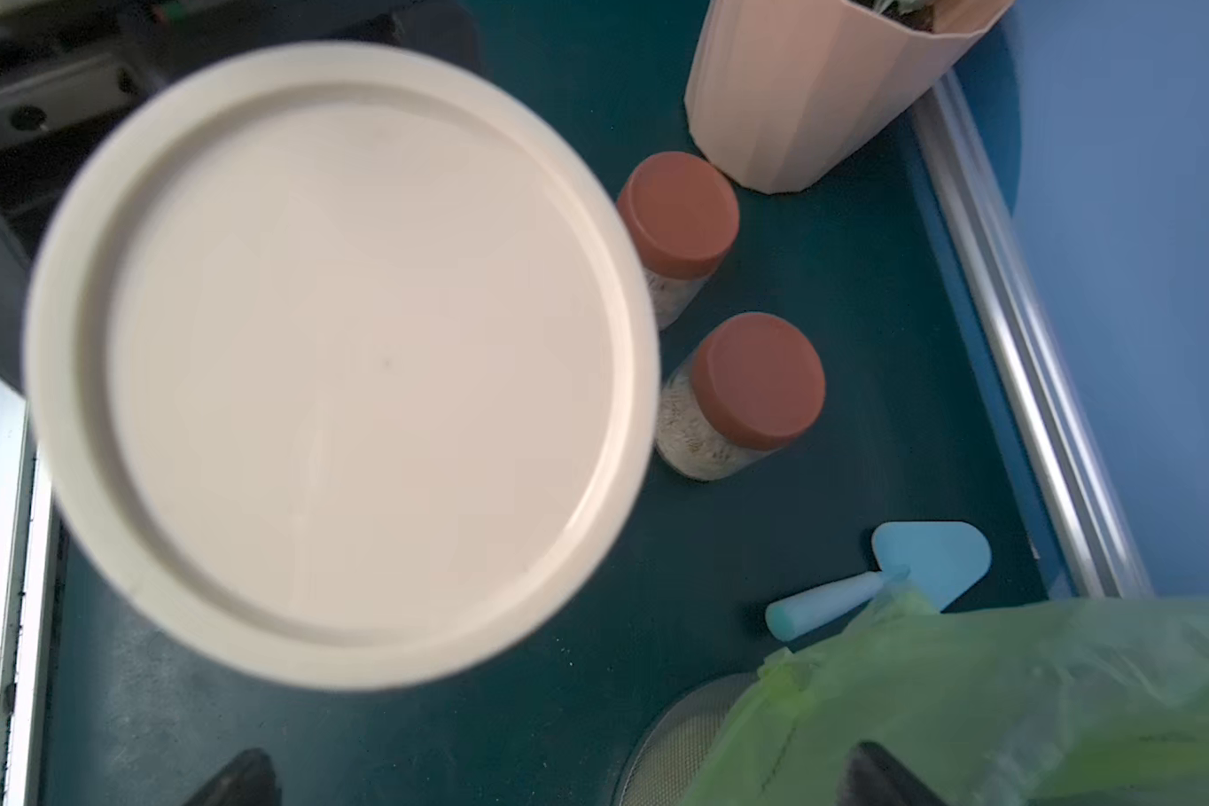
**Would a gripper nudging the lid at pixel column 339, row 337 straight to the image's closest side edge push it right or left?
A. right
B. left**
B

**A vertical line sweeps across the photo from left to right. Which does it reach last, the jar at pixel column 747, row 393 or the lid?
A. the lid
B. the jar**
B

